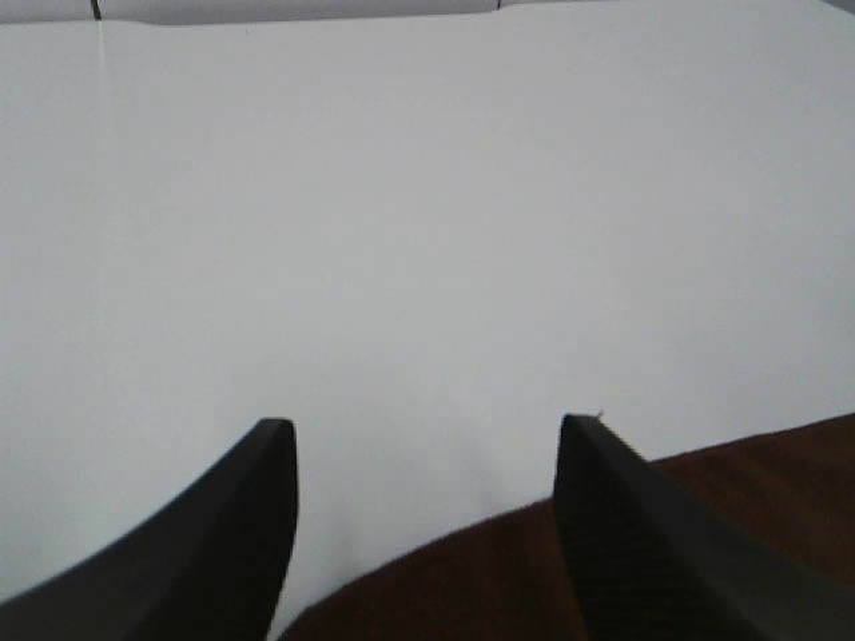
Q: Side of the brown towel at (488, 581) with respect to the end effector: left or right?
A: right
Q: Is the brown towel at (488, 581) beyond where the jaws end up after a 0.04 m advance along their pointing direction? Write 1 for yes and 0 for no.
A: 1
